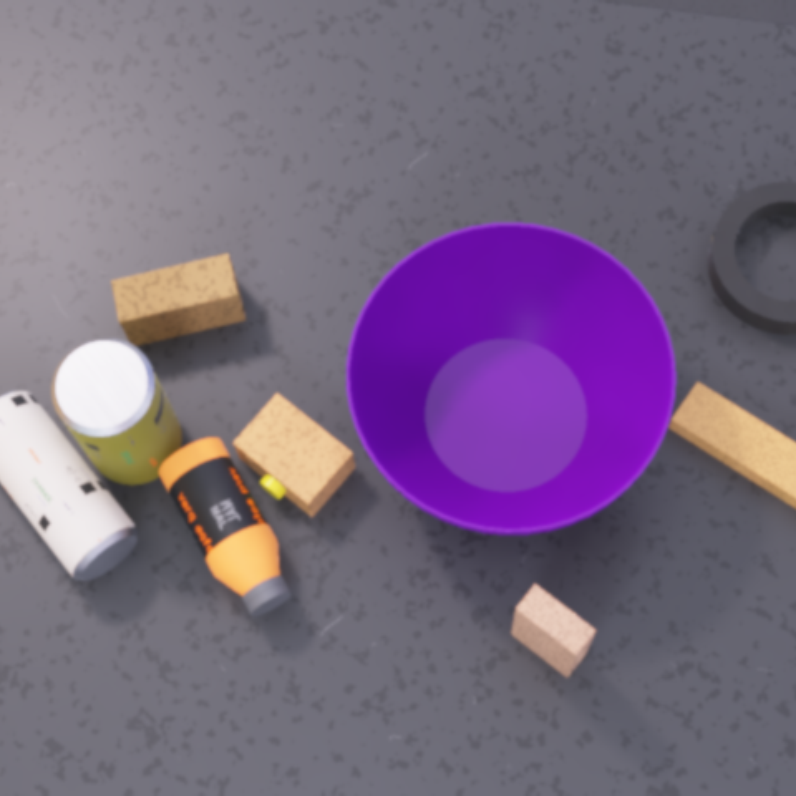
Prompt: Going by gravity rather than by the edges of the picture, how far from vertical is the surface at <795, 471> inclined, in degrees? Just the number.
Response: 90

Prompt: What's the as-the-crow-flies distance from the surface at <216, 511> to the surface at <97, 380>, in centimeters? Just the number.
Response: 12.1

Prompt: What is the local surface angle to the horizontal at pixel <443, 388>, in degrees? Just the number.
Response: 0

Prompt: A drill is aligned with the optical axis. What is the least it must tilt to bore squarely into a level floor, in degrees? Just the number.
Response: 19

